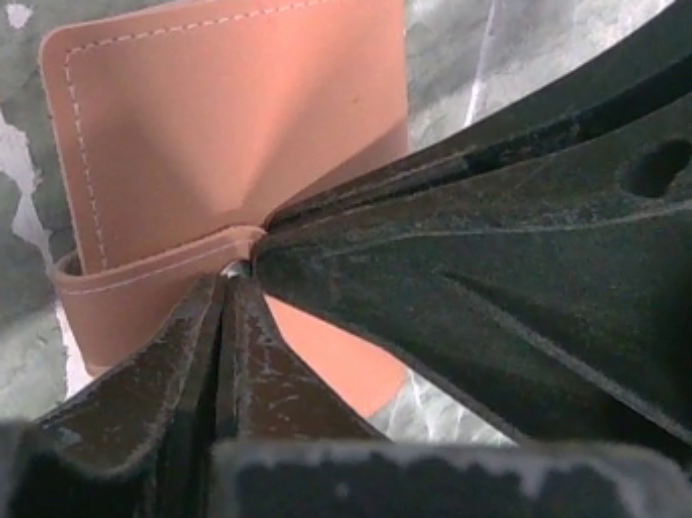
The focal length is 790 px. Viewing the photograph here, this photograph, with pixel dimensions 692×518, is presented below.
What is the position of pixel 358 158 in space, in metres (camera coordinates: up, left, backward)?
(0.021, -0.002, -0.161)

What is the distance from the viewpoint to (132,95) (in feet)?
0.418

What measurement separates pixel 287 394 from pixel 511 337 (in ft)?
0.188

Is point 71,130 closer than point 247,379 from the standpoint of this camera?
No

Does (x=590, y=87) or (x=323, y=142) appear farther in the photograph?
(x=323, y=142)

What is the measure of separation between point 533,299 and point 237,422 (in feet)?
0.206

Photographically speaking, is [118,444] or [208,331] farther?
[208,331]

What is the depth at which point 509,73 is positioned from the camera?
0.691ft

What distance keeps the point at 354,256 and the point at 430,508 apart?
0.337 feet

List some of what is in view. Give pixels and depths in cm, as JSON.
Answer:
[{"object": "card holder", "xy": [220, 121], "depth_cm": 13.8}]

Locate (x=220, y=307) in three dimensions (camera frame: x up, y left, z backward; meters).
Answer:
(-0.008, 0.020, -0.125)

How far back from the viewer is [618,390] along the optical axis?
125 mm

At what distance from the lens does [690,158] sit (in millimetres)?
96

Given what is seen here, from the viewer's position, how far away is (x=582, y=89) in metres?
0.122

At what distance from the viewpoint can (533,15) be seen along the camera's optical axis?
208 millimetres

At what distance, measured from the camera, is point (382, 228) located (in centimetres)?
12.9

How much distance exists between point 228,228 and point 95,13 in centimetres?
4.6

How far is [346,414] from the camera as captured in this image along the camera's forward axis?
0.086m
